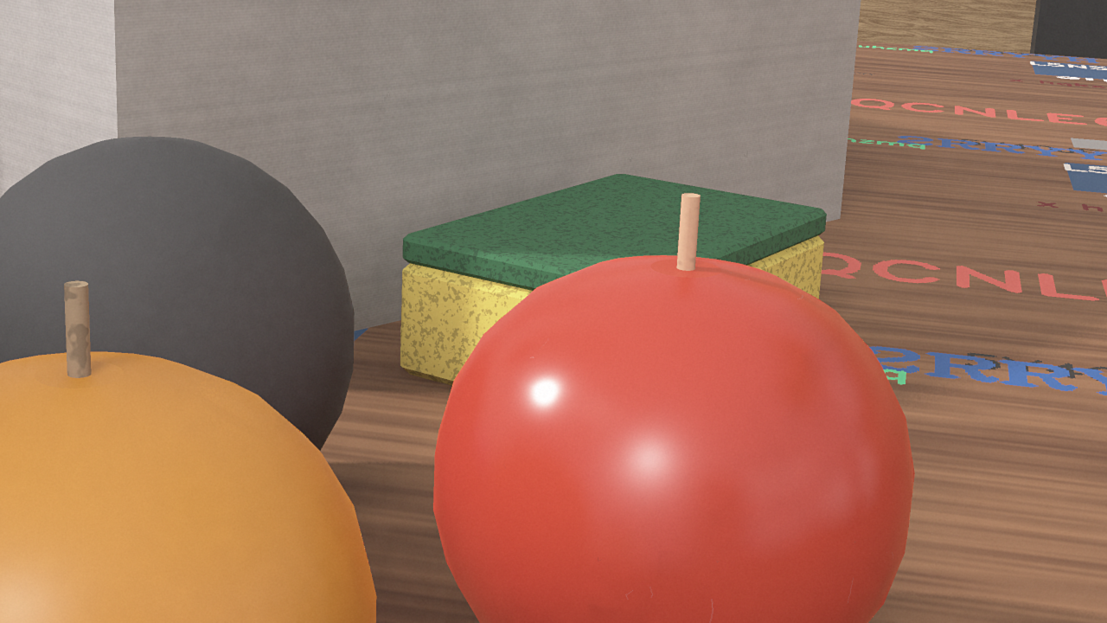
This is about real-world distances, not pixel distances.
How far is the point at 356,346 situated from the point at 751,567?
0.198m

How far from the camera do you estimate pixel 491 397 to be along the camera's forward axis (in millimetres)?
224

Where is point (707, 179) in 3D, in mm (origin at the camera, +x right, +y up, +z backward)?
(44, 38, -491)

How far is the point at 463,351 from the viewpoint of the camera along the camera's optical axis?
14.40 inches

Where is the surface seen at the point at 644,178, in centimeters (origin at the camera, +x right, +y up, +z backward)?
(2.3, 3.4, -43.6)

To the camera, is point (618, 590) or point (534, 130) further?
point (534, 130)

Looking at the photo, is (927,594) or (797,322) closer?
(797,322)

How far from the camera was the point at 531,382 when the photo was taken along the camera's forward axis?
220 mm

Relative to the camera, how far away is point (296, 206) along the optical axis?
279 millimetres

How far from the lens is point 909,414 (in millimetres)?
367

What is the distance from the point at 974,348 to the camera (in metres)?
0.416

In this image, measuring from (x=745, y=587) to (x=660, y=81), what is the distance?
272 mm

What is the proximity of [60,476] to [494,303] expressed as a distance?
0.192 metres

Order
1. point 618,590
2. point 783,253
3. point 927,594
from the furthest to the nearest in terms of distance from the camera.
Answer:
point 783,253 → point 927,594 → point 618,590

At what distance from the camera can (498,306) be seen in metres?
0.358

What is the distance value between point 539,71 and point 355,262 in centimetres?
7.1

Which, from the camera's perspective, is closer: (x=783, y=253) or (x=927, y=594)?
(x=927, y=594)

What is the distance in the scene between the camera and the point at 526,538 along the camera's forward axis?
0.710 ft

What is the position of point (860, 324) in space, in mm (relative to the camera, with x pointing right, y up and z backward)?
(77, -3, -431)

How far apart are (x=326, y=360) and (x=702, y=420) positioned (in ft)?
0.271

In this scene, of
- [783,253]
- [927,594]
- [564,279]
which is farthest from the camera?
[783,253]

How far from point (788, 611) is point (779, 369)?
0.030 metres

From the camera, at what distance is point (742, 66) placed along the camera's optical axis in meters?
0.490
